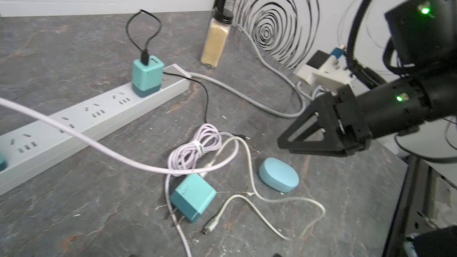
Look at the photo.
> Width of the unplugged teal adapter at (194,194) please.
4.5 cm or so.
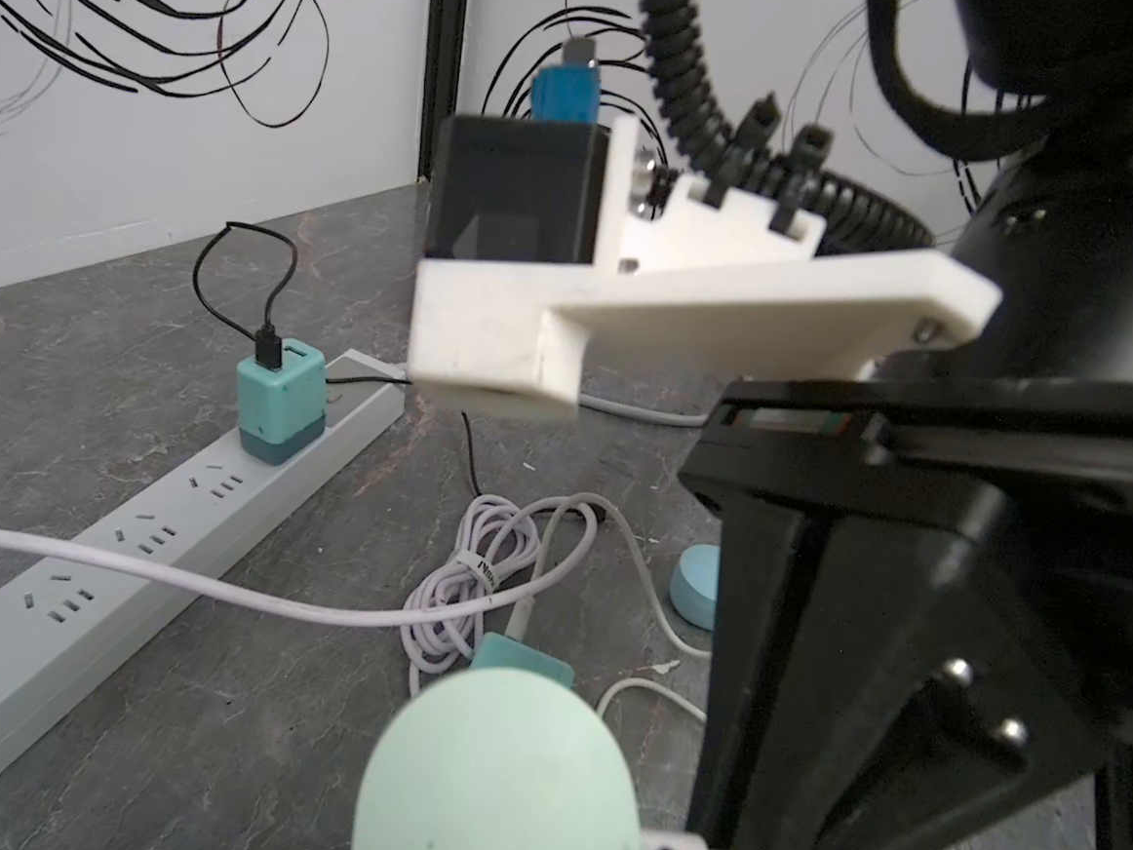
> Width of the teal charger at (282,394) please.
4.1 cm or so.
